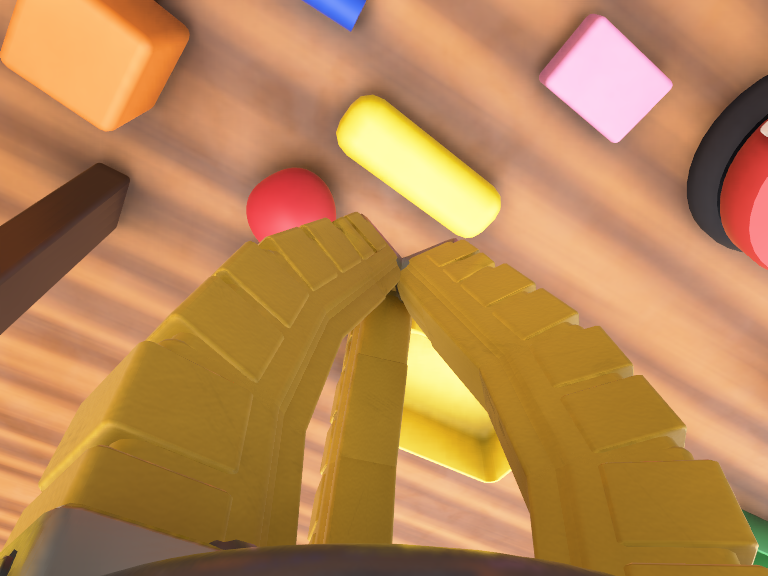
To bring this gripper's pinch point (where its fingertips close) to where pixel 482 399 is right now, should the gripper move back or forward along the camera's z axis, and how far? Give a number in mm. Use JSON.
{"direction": "back", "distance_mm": 39}

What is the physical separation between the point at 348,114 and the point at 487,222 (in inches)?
3.70

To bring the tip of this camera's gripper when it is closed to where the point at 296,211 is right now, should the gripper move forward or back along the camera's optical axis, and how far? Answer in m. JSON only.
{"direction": "forward", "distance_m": 0.104}

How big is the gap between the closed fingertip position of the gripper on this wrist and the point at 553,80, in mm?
154

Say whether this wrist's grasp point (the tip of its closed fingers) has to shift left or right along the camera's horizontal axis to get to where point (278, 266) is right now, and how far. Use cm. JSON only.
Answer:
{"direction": "left", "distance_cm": 2.1}

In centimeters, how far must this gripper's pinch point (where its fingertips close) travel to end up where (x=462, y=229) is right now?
13.9

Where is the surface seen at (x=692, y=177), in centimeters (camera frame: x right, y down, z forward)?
(17.2, -6.1, 26.5)

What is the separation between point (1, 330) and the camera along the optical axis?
0.208m

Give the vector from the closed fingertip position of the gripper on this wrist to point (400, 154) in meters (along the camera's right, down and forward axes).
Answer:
(0.006, -0.065, 0.105)

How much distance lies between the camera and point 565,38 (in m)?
0.232

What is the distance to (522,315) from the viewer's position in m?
0.096

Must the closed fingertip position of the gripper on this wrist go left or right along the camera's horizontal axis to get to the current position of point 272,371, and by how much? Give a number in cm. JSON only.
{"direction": "left", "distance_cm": 1.8}

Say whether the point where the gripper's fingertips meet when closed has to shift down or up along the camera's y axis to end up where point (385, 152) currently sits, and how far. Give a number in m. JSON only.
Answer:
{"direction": "up", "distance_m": 0.066}

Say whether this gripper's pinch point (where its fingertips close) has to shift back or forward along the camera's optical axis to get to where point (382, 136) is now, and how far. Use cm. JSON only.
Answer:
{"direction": "forward", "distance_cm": 10.0}

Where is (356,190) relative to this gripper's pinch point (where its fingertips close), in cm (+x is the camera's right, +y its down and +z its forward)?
(-1.9, -5.5, 14.4)

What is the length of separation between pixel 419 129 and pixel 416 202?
3.8cm

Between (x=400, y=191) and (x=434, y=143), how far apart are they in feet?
0.099

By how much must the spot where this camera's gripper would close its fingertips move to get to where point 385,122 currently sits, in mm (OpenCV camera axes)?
(-2, -79, 98)

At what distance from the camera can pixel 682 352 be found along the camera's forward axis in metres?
0.342

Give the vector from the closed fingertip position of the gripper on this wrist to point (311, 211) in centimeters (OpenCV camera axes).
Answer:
(-4.0, -3.7, 10.8)
